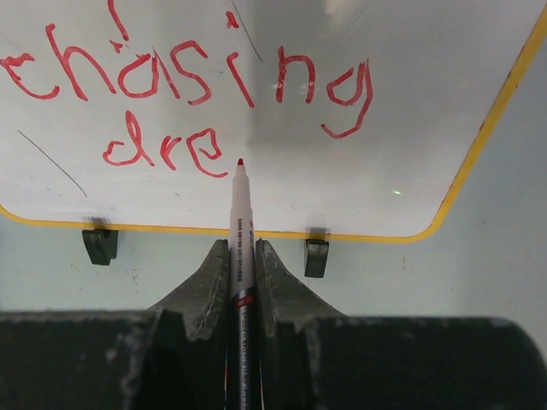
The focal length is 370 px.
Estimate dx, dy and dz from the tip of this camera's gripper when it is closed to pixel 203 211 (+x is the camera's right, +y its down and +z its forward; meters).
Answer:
(-0.035, -0.013, 0.093)

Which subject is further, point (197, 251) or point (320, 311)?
point (197, 251)

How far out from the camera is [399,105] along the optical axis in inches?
7.23

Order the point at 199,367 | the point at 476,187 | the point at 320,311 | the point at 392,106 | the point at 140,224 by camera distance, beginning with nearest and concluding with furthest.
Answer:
the point at 199,367
the point at 320,311
the point at 392,106
the point at 140,224
the point at 476,187

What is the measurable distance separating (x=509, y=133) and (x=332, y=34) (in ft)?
0.61

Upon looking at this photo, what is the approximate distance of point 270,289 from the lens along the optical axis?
0.09 meters

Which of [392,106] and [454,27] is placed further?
[392,106]

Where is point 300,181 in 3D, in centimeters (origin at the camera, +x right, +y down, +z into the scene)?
(1.6, -1.4, 22.2)

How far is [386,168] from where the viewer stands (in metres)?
0.21

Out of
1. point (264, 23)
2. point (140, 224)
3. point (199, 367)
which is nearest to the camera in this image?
point (199, 367)

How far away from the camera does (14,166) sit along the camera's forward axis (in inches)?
8.41

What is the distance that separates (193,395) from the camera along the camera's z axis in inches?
2.42

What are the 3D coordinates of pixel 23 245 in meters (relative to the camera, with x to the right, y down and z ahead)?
(-0.195, 0.032, 0.271)

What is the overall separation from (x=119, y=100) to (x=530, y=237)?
0.936 ft

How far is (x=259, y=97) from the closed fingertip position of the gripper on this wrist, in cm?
7.8

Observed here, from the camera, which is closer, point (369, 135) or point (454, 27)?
point (454, 27)

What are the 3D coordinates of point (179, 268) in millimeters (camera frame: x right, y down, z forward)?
(-70, 48, 271)

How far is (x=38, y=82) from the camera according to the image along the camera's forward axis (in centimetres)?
17.3

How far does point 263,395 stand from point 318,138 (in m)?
0.14

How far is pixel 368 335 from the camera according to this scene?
0.113 feet

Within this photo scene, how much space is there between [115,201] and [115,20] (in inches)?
4.68

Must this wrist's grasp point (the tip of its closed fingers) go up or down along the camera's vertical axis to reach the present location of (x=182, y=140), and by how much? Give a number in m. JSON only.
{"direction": "up", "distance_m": 0.053}

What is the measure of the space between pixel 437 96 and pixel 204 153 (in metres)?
0.12

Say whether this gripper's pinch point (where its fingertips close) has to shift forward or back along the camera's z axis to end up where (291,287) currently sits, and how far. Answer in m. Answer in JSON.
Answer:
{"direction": "back", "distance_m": 0.054}

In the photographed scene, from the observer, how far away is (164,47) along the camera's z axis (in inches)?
6.38

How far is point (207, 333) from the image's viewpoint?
0.208 feet

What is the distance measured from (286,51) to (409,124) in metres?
0.07
